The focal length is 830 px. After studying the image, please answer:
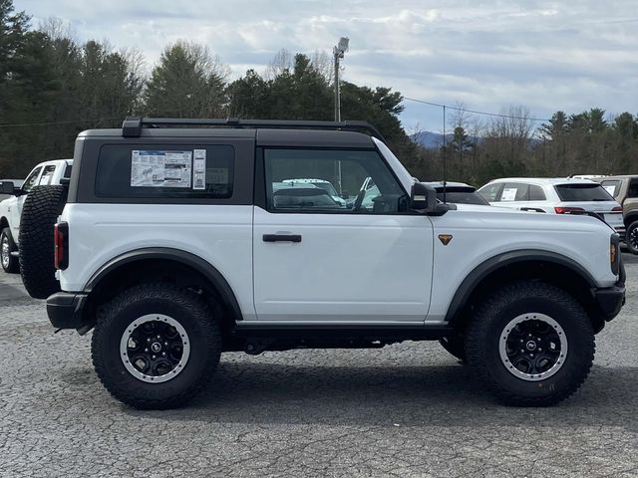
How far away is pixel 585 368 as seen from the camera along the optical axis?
231 inches

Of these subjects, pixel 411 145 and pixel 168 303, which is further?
pixel 411 145

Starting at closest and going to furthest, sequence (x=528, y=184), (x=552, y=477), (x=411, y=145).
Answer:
(x=552, y=477) → (x=528, y=184) → (x=411, y=145)

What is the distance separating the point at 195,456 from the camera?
4883 mm

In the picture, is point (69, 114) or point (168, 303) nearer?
point (168, 303)

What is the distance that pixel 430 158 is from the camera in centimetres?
3538

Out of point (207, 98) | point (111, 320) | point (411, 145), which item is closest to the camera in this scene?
point (111, 320)

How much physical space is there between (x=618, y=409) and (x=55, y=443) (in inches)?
151

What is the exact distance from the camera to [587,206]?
16.4m

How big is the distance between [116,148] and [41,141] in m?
50.5

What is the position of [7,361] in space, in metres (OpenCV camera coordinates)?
(-2.79, 1.10, 7.43)

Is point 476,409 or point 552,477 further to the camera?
point 476,409

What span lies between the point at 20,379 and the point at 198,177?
2388 millimetres

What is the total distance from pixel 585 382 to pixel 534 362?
1004 millimetres

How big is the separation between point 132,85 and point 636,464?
61.9m

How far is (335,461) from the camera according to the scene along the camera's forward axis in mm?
4797

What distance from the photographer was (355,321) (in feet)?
19.3

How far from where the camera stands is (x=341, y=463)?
4.77 m

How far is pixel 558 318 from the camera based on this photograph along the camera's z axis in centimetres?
589

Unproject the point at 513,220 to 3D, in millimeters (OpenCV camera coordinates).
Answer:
(1403, -133, 5977)

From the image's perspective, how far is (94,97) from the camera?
197 feet

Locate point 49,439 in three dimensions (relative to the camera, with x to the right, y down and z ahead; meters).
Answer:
(-1.69, 1.26, 5.21)

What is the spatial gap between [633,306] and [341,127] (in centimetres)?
620
